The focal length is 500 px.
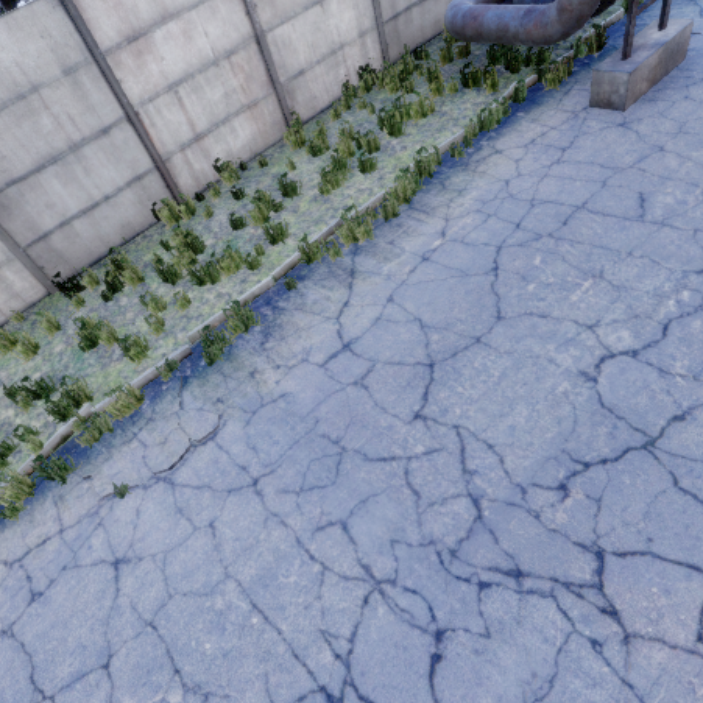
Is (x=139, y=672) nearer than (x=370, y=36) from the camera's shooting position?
Yes

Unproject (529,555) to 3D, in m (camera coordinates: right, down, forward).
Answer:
(1.44, 1.67, 4.16)

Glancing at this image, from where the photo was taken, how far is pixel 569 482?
4470 millimetres

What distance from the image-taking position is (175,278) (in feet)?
26.4

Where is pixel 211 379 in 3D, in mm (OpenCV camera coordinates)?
(-1837, 363, 6395)

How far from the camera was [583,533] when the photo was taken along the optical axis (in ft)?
13.7

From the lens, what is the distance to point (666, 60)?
809 cm

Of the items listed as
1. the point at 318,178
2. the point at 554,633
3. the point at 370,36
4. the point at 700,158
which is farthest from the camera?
the point at 370,36

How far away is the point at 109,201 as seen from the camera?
8833mm

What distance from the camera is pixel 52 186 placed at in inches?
320

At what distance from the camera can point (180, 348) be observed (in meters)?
6.96

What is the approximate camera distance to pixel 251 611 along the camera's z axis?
4.37 m

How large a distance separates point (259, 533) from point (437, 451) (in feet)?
6.30

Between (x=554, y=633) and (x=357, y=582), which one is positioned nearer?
(x=554, y=633)

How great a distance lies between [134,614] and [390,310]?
4.32 meters

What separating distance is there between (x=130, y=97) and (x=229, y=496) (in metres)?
7.09

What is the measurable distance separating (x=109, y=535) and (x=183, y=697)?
6.24 ft

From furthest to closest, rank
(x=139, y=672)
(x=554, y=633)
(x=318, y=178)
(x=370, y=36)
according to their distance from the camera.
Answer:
(x=370, y=36) → (x=318, y=178) → (x=139, y=672) → (x=554, y=633)

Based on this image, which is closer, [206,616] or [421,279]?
[206,616]

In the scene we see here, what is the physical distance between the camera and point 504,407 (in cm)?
511

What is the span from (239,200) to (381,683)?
808 cm

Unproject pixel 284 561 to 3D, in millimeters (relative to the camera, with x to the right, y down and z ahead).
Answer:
(-631, 1948, 4597)

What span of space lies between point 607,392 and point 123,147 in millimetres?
8434
